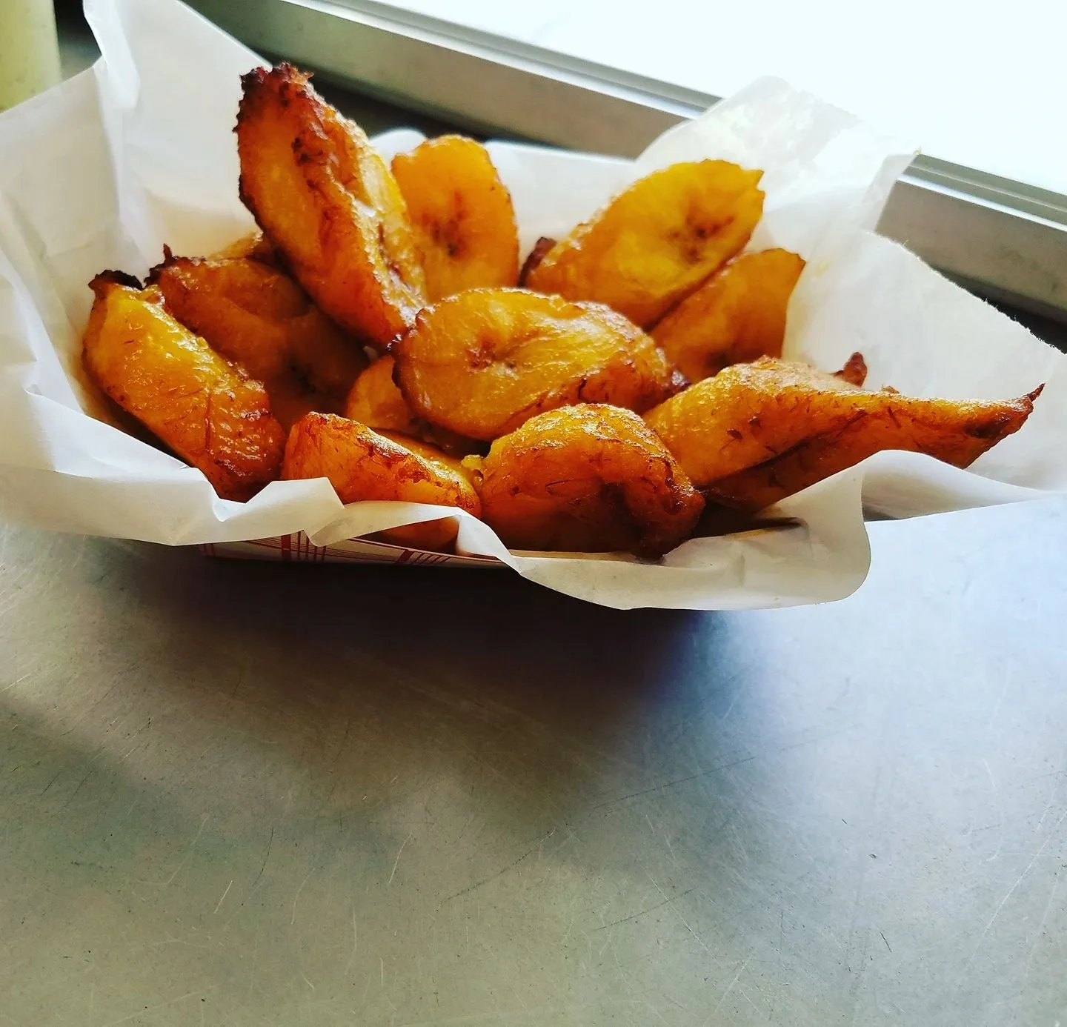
What's the depth to the round plantain slice near [523, 360] (centimeters)? Leave out the unit. 29.8
The basket of fried plantains near [494, 346] is how far from the camera (centimeters)? Leave out the unit. 29.7
Give me the longest visible dimension of the round plantain slice near [523, 360]. (Unit: centimeters) Leave out the unit. 5.0
wondering how long the basket of fried plantains near [494, 346] is
(Unit: centimeters) Leave out the unit. 17.5
